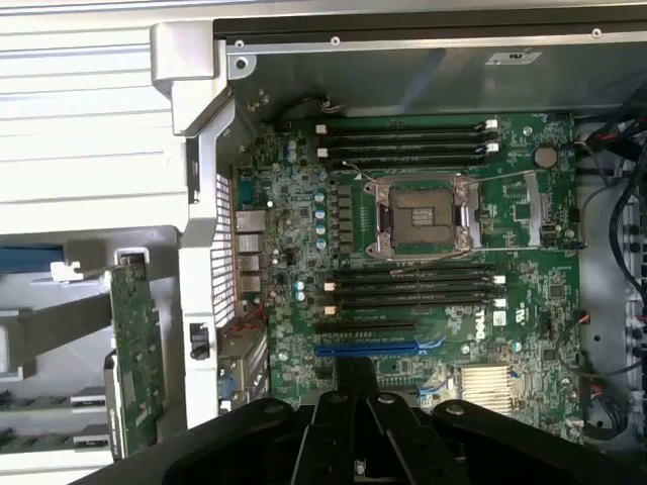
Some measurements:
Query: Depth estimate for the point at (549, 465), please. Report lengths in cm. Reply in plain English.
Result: Around 7.9 centimetres.
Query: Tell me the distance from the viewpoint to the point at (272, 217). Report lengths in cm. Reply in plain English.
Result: Depth: 35.7 centimetres.
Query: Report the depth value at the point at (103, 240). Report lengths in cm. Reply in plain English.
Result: Looks like 37.3 centimetres.
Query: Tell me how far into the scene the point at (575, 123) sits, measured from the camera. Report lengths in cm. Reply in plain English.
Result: Estimated at 35.7 centimetres.
